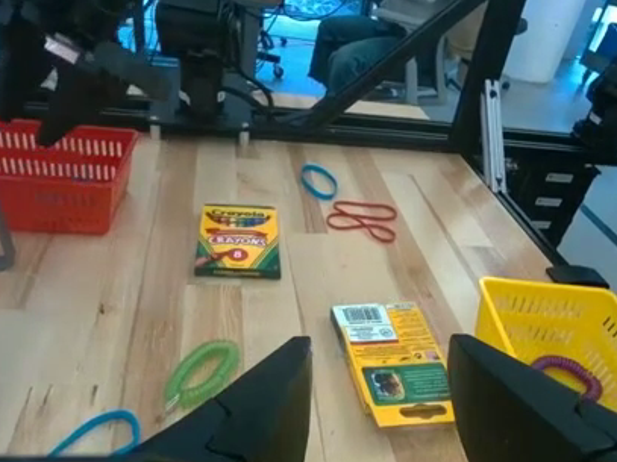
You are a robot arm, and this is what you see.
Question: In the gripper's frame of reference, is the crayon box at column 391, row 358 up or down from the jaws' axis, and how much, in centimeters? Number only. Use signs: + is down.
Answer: +12.3

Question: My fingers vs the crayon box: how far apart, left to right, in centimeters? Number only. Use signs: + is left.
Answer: -2.5

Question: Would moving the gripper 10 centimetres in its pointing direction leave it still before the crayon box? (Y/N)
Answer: Y

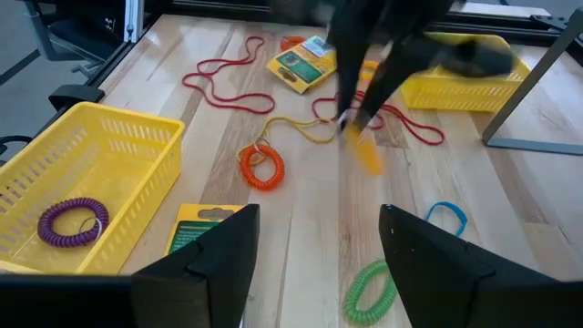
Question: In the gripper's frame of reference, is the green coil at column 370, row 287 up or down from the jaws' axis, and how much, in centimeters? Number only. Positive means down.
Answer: +12.1

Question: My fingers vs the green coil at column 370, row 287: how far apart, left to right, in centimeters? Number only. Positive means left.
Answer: -5.3

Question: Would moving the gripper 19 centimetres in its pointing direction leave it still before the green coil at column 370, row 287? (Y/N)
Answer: N

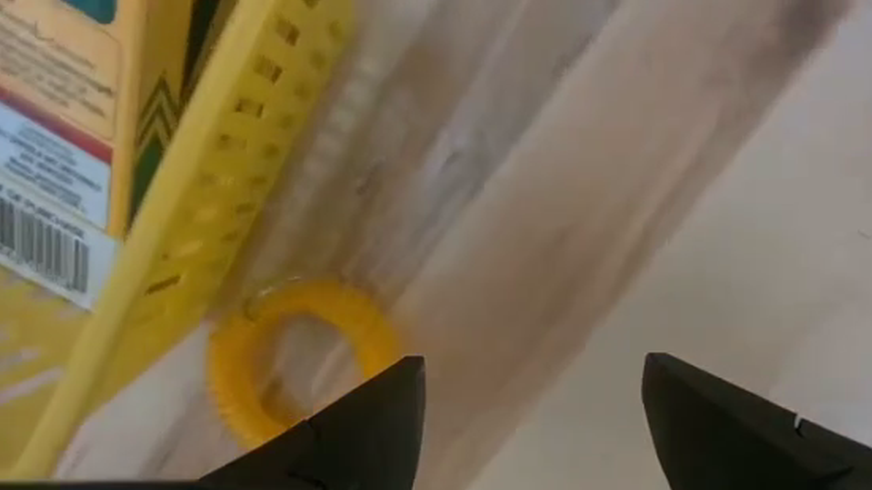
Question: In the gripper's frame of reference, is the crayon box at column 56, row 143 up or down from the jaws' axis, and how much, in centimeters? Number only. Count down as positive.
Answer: -4.9

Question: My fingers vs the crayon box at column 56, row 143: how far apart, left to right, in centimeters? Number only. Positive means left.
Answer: +8.9

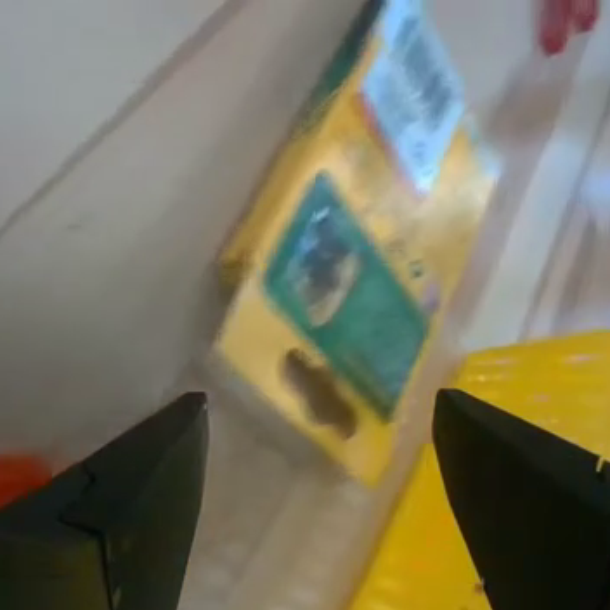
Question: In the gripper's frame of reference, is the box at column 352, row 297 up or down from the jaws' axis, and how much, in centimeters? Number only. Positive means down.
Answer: -1.4

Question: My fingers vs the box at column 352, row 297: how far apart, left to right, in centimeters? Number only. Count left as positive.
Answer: -0.8

